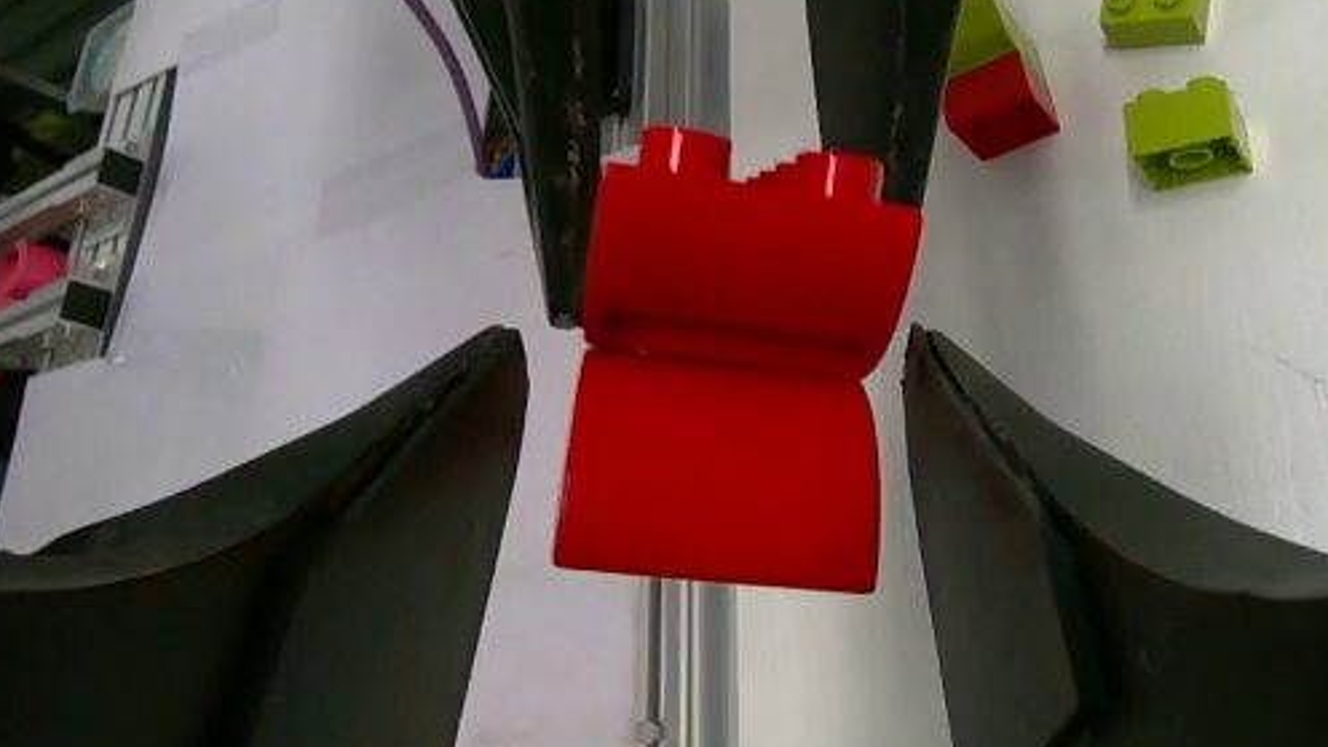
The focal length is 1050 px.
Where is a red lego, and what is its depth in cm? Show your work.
Pixel: (1000, 108)
Opposite edges: (950, 130), (1045, 85)
Span in the image = √((1045 − 950)² + (130 − 85)²) = 105 px
True span ≈ 3.6 cm
Distance from the camera = focal length × true span / span in the image = 1050 × 3.6 / 105 = 36.0 cm
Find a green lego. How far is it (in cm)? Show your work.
Pixel: (1182, 135)
Opposite edges: (1127, 144), (1242, 121)
Span in the image = √((1242 − 1127)² + (144 − 121)²) = 117 px
True span ≈ 3.4 cm
Distance from the camera = focal length × true span / span in the image = 1050 × 3.4 / 117 = 30.5 cm
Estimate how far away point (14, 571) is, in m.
0.061
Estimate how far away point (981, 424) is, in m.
0.107
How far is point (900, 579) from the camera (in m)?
0.358
